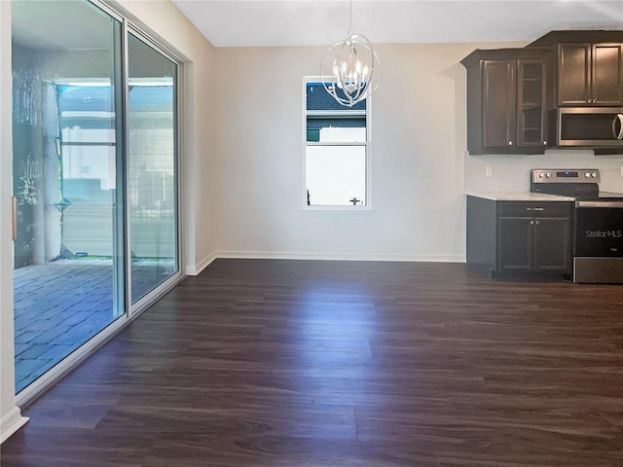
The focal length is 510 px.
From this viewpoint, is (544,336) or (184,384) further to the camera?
(544,336)

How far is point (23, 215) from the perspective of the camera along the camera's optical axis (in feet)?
7.98

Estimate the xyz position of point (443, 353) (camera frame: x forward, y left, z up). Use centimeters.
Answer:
(302, -78, -71)

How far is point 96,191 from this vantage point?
3236mm

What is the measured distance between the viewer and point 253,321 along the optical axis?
365 centimetres

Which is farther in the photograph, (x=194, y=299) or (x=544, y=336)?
(x=194, y=299)

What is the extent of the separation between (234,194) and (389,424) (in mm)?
4322

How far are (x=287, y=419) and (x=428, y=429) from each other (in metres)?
0.60

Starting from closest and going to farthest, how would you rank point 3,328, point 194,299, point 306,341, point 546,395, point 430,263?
point 3,328, point 546,395, point 306,341, point 194,299, point 430,263

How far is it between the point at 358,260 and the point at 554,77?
2819 millimetres

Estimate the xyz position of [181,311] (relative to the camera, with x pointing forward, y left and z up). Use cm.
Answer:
(391, 99, -60)

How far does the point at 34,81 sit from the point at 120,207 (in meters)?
1.21

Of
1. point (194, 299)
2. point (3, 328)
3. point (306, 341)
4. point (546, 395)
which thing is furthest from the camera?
point (194, 299)

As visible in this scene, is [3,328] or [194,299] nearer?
[3,328]

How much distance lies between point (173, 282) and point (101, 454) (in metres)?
2.91

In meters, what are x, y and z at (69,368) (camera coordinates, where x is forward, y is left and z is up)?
(2.76, 1.31, -0.73)

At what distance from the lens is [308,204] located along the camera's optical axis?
616 centimetres

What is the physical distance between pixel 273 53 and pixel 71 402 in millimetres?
4606

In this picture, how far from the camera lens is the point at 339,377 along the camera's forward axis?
268 cm

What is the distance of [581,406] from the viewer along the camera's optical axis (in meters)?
2.34

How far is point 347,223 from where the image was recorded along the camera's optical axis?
6.07m

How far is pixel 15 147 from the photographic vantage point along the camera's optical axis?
2359 mm

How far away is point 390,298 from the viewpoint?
170 inches
